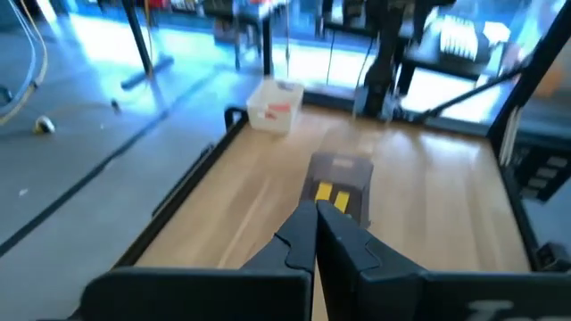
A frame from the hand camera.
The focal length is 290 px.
> Can you estimate how wide the white bin actually is? I need it in cm. Answer in a sentence.
Width-wise, the white bin comes in at 15.3 centimetres.
> In this picture, how far from the camera is the white bin? I need it in cm. Answer in a sentence.
The range from the camera to the white bin is 84.3 centimetres.
